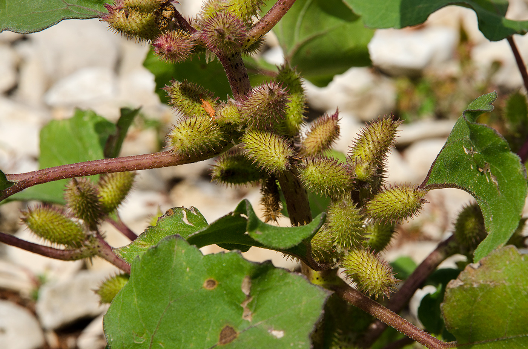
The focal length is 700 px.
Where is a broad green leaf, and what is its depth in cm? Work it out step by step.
Pixel: (68, 150)
Opposite edges: (28, 198), (96, 114)
Span in the image = √((96 − 28)² + (198 − 114)²) = 108 px
True span ≈ 4.8 cm
Depth = focal length × true span / span in the image = 700 × 4.8 / 108 = 31.1 cm
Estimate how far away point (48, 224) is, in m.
0.238
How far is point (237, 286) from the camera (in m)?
0.190
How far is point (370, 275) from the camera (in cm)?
20.4
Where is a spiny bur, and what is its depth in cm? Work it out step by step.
Pixel: (293, 101)
Opposite edges: (289, 64), (294, 135)
Span in the image = √((294 − 289)² + (135 − 64)²) = 71 px
True span ≈ 2.2 cm
Depth = focal length × true span / span in the image = 700 × 2.2 / 71 = 21.7 cm
